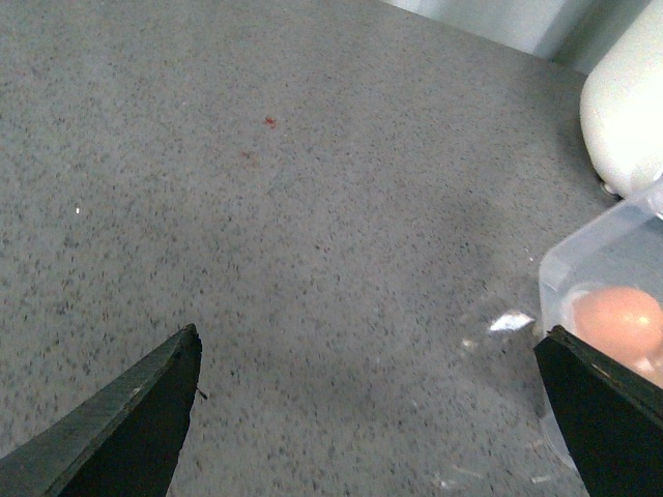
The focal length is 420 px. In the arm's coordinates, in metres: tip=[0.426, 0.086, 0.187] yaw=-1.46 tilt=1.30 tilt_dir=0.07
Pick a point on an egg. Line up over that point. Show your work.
Egg: pixel (617, 320)
Where the gripper would land: (303, 481)
Error right in the picture: about 0.147 m
Error up in the picture: about 0.066 m
Picture right, in the arm's axes = (cos(yaw), sin(yaw)) = (cos(-1.46), sin(-1.46)) = (0.111, -0.994)
Picture up, in the arm's axes = (-sin(yaw), cos(yaw)) = (0.994, 0.111)
Move = error right * picture right + error up * picture up = 0.147 * (0.111, -0.994) + 0.066 * (0.994, 0.111) = (0.082, -0.139) m
New position = tip + move = (0.426, 0.086) + (0.082, -0.139) = (0.508, -0.053) m
Distance to move = sqrt(0.082^2 + (-0.139)^2) = 0.161 m
Lined up to begin with (within 0.02 m)? 0.161 >= 0.02, so no
